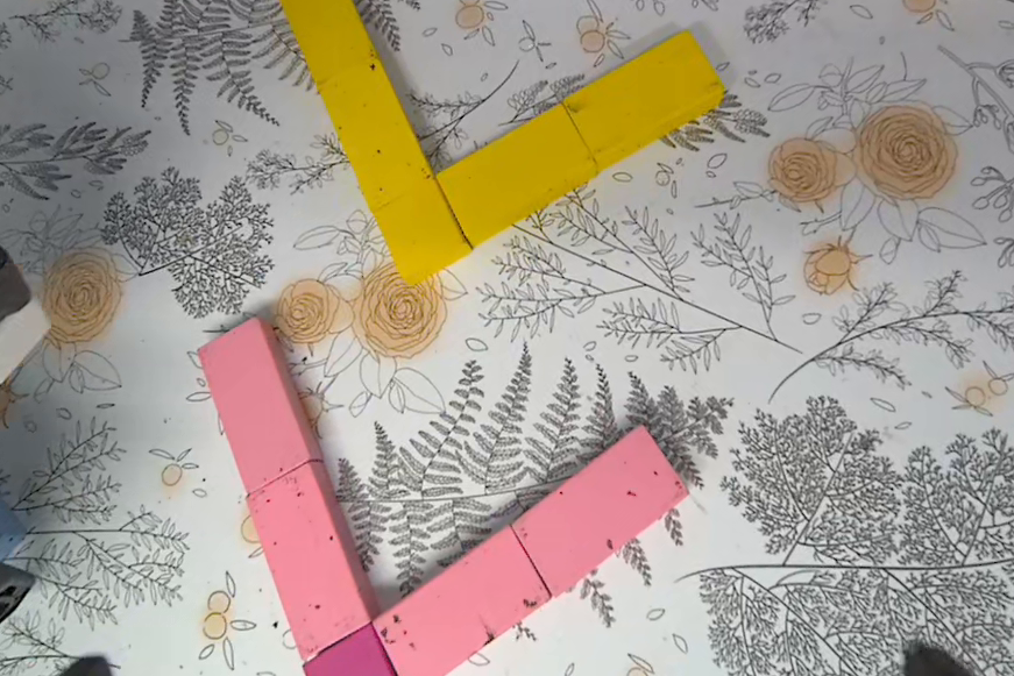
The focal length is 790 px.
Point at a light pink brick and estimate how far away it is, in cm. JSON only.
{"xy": [245, 364], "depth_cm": 32.0}
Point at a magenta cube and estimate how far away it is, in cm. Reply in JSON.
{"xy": [353, 674], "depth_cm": 28.5}
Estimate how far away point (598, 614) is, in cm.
29.4
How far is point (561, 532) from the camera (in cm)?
28.9
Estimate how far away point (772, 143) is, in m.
0.331
